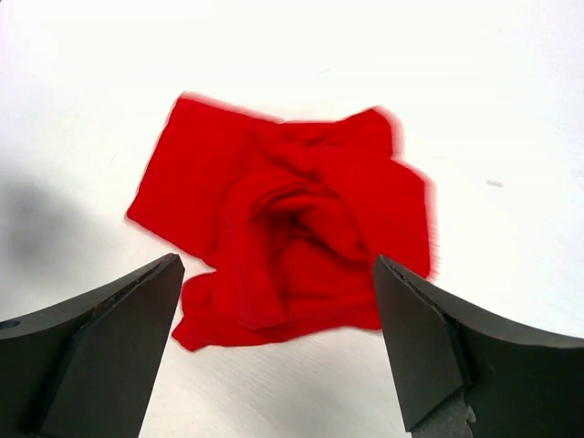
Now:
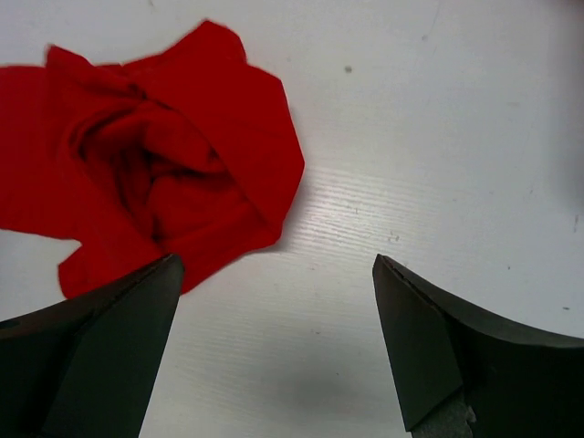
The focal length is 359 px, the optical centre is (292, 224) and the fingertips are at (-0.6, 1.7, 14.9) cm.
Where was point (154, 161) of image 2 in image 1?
[298, 226]
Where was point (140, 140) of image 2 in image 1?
[299, 213]
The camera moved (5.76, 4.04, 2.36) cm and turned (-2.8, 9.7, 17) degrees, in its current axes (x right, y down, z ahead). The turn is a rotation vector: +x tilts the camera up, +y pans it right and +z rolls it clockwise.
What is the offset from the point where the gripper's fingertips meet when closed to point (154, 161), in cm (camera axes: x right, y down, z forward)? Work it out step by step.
Same point in image 1: (298, 226)
Lens distortion: small
Corrected for the turn = (298, 226) rotated by (2.8, -9.7, -17) degrees = (235, 216)
Disparity in x = 235 - 154 = 81 px
Pixels from centre = 235 - 292 = -57 px
Depth = (focal length × move right - pixels from centre × move ahead) / disparity = (359 × 5.76 - (-57) × 2.36) / 81 = (2067.84 - (-134.52)) / 81 = 2202.36 / 81 = 27.2 cm
Right of the camera = (x - centre x) × depth / focal length = (154 - 292) × 27.2 / 359 = -10.5 cm
Down from the camera = (y - centre y) × depth / focal length = (161 - 224) × 27.2 / 359 = -4.8 cm
Offset = (right, down, depth) - fingertips = (-10.5, -4.8, 27.2) - (-0.6, 1.7, 14.9) = (-9.9, -6.5, 12.3) cm
Between the fingers? no
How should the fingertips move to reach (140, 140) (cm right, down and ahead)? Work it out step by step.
Same point in image 1: (299, 213)
Lens distortion: small
Corrected for the turn = (299, 213) rotated by (2.8, -9.7, -17) degrees = (232, 203)
Disparity in x = 232 - 140 = 92 px
Pixels from centre = 232 - 292 = -60 px
Depth = (focal length × move right - pixels from centre × move ahead) / disparity = (359 × 5.76 - (-60) × 2.36) / 92 = (2067.84 - (-141.6)) / 92 = 2209.44 / 92 = 24.0 cm
Right of the camera = (x - centre x) × depth / focal length = (140 - 292) × 24.0 / 359 = -10.2 cm
Down from the camera = (y - centre y) × depth / focal length = (140 - 224) × 24.0 / 359 = -5.6 cm
Offset = (right, down, depth) - fingertips = (-10.2, -5.6, 24.0) - (-0.6, 1.7, 14.9) = (-9.6, -7.3, 9.1) cm
Between the fingers? no
